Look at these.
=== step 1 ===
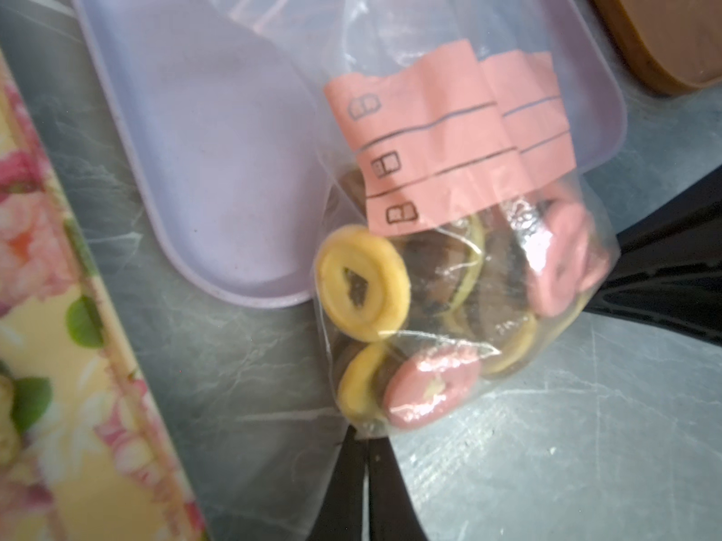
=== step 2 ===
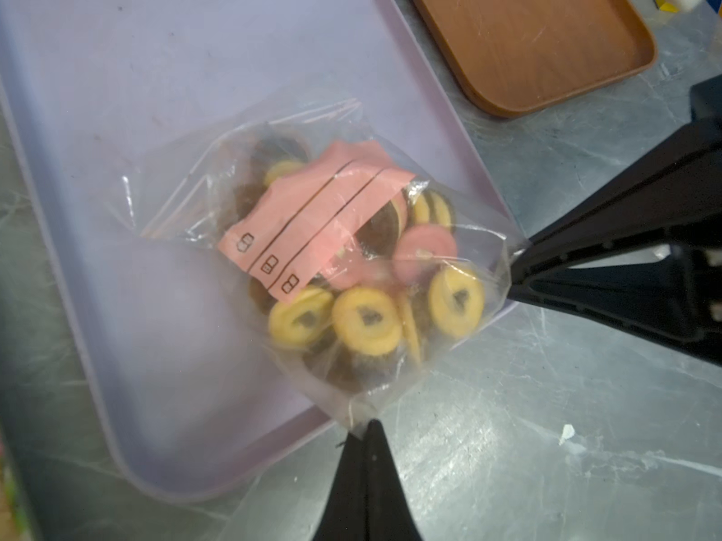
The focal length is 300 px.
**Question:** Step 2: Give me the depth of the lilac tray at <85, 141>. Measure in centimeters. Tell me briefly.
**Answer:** Approximately 15 centimetres.

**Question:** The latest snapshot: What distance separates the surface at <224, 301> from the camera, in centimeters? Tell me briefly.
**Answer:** About 15 centimetres from the camera.

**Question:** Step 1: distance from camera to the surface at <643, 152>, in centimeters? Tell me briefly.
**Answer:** Estimated at 17 centimetres.

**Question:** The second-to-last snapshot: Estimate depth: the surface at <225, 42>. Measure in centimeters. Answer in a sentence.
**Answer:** That's 12 centimetres.

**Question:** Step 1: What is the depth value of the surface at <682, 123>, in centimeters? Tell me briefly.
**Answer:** Maybe 18 centimetres.

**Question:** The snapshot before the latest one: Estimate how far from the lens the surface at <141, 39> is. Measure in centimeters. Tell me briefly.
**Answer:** Approximately 11 centimetres.

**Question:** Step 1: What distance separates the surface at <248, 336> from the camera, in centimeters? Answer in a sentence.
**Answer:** It's roughly 10 centimetres from the lens.

